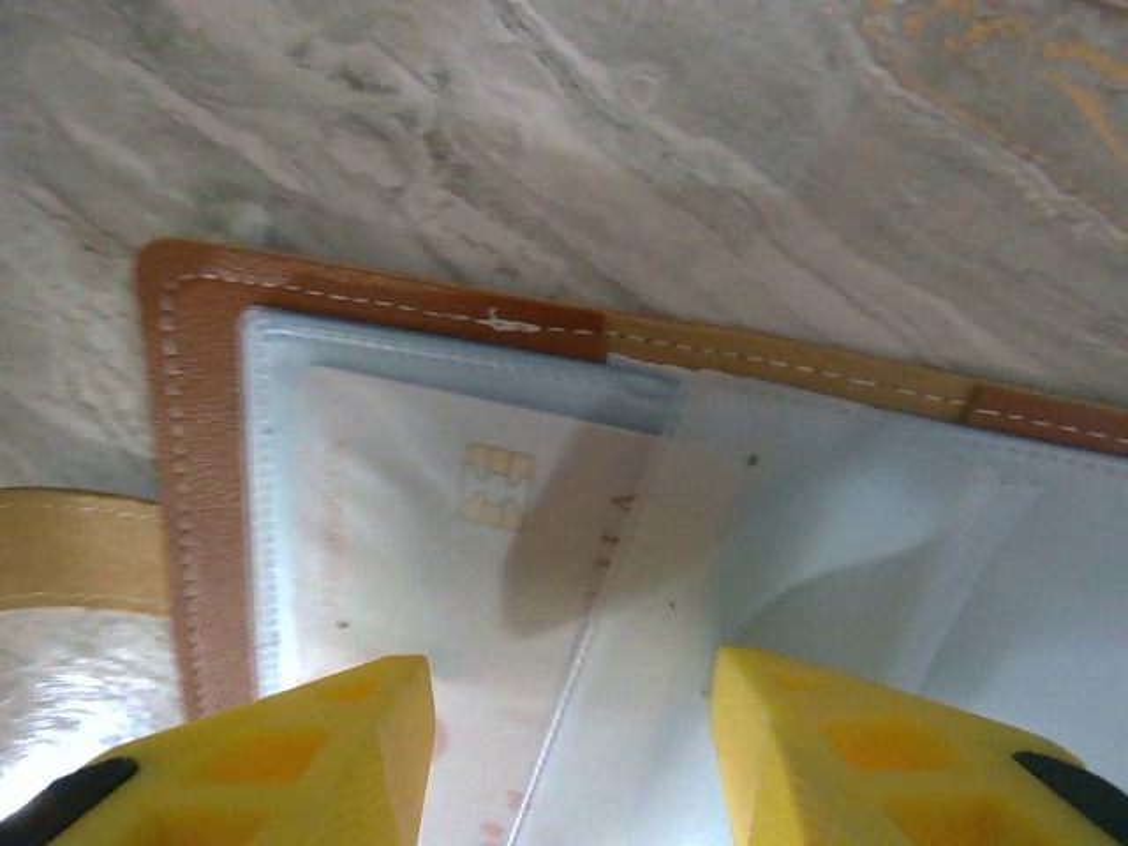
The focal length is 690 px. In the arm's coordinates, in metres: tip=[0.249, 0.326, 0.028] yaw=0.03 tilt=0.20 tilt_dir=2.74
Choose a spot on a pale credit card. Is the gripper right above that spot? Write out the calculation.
Pale credit card: at (425, 529)
Where the gripper would land: (586, 631)
Error right in the picture ≈ -0.024 m
Error up in the picture ≈ 0.017 m
Picture right, in the arm's axes = (cos(yaw), sin(yaw)) = (cos(0.03), sin(0.03)) = (1.000, 0.030)
Picture up, in the arm's axes = (-sin(yaw), cos(yaw)) = (-0.030, 1.000)
Move = error right · picture right + error up · picture up = -0.024 · (1.000, 0.030) + 0.017 · (-0.030, 1.000) = (-0.025, 0.016) m
New position = tip + move = (0.249, 0.326) + (-0.025, 0.016) = (0.224, 0.342) m
Distance to move = √((-0.025)² + 0.016²) = 0.030 m
Lined up (within 0.02 m)? 0.030 ≥ 0.02, so no
